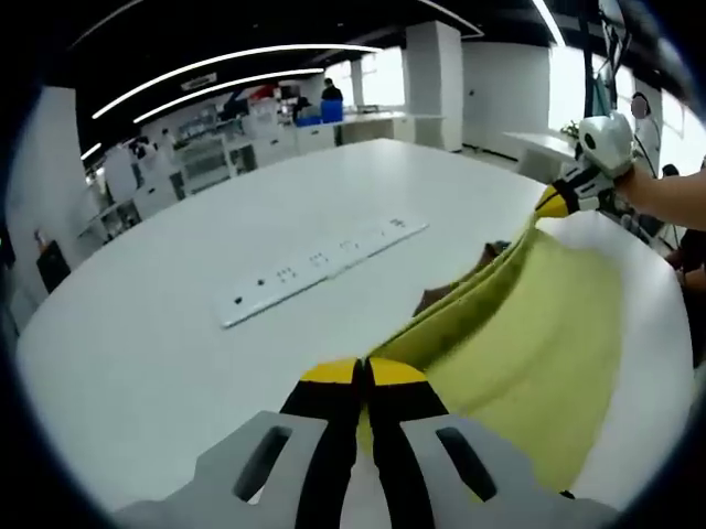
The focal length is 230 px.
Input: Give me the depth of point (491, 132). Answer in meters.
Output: Estimated at 3.568 meters.
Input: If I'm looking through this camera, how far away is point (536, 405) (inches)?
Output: 4.3 inches or so.
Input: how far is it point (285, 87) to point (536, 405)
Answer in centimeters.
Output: Approximately 567.0 centimeters.
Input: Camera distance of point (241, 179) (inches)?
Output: It's 23.7 inches away.
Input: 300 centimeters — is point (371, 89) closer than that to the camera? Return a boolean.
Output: False
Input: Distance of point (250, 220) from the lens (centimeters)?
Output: Point (250, 220) sits about 37.1 centimeters away.
